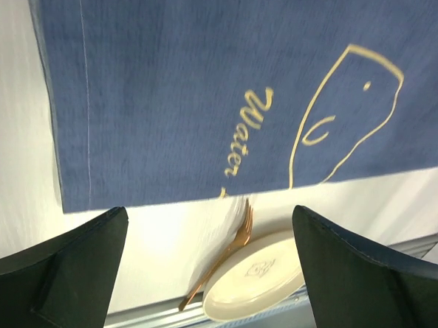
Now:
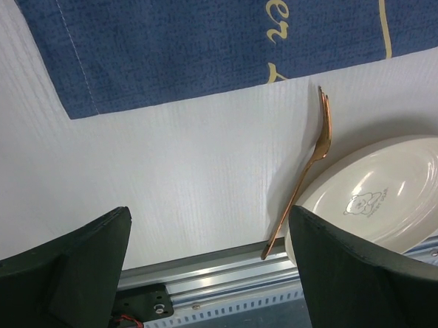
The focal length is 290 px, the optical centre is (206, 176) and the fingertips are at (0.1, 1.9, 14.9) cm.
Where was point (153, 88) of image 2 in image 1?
[138, 198]
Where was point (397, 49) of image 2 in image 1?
[295, 185]
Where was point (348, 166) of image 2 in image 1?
[256, 246]
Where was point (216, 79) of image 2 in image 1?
[185, 194]
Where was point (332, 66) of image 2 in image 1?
[258, 191]
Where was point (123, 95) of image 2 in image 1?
[115, 201]
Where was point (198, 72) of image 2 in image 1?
[174, 189]
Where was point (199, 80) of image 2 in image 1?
[173, 194]
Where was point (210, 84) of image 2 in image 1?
[180, 197]
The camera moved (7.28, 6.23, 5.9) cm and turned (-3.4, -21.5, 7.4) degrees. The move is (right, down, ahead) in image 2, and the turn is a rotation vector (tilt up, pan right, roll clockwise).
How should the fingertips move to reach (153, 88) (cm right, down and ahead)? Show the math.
Same point in image 1: (138, 198)
Lens distortion: small
With the camera's turn undone = (138, 198) rotated by (3.4, 21.5, -7.4) degrees = (250, 182)
Shift in x = 250 − 153 = 97 px
Pixels from centre = 250 − 206 = 44 px
Depth = (focal length × move right − pixels from centre × move ahead) / shift = (290 × 7.28 − 44 × 5.9) / 97 = (2111.2 − 259.6) / 97 = 1851.6 / 97 = 19.1 cm
Right of the camera = (x − centre x) × depth / focal length = (153 − 206) × 19.1 / 290 = -3.5 cm
Down from the camera = (y − centre y) × depth / focal length = (88 − 176) × 19.1 / 290 = -5.8 cm
From the fingertips = (right, down, depth) − fingertips = (-3.5, -5.8, 19.1) − (0.1, 1.9, 14.9) = (-3.6, -7.7, 4.2) cm
Between the fingers? no
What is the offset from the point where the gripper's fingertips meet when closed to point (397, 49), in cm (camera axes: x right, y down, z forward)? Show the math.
Same point in image 1: (295, 185)
Lens distortion: small
With the camera's turn undone = (295, 185) rotated by (3.4, 21.5, -7.4) degrees = (436, 145)
Shift in y = 145 − 49 = 96 px
Pixels from centre = 145 − 176 = -31 px
Depth = (focal length × move down − pixels from centre × move ahead) / shift = (290 × 6.23 − (-31) × 5.9) / 96 = (1806.7 − (-182.9)) / 96 = 1989.6 / 96 = 20.7 cm
Right of the camera ≈ 13.9 cm
Down from the camera ≈ -9.2 cm
From the fingertips = (right, down, depth) − fingertips = (13.9, -9.2, 20.7) − (0.1, 1.9, 14.9) = (13.8, -11.1, 5.8) cm
Between the fingers? no
